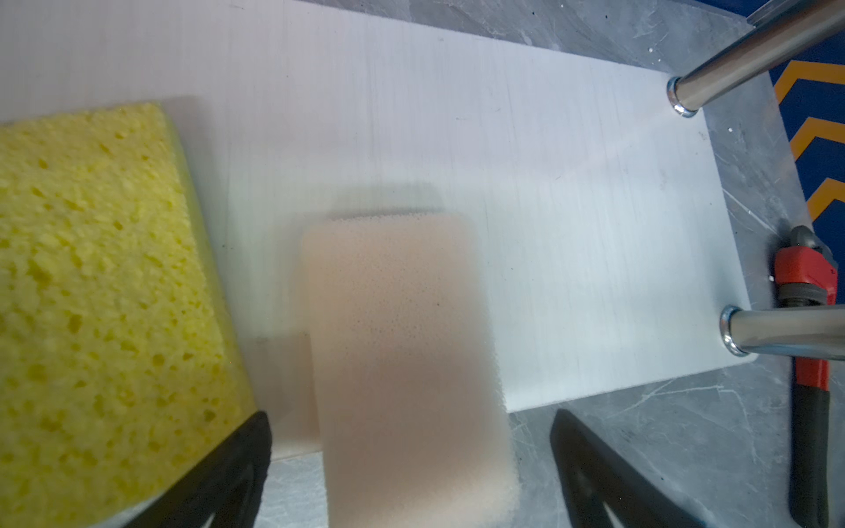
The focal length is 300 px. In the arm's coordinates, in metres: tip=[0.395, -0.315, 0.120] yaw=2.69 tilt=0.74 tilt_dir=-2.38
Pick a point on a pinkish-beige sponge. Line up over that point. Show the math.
Pinkish-beige sponge: pixel (402, 329)
Going straight down, the gripper lands at: (403, 417)
Error right in the picture ≈ -0.002 m
Error up in the picture ≈ 0.029 m
Picture right, in the arm's axes = (cos(yaw), sin(yaw)) = (cos(2.69), sin(2.69)) = (-0.900, 0.436)
Picture up, in the arm's axes = (-sin(yaw), cos(yaw)) = (-0.436, -0.900)
Move = error right * picture right + error up * picture up = -0.002 * (-0.900, 0.436) + 0.029 * (-0.436, -0.900) = (-0.011, -0.027) m
Goal = tip + move = (0.395, -0.315) + (-0.011, -0.027) = (0.384, -0.342) m
Length of the move = sqrt((-0.011)^2 + (-0.027)^2) = 0.029 m
Lined up before the move (within 0.02 m)? 0.029 >= 0.02, so no
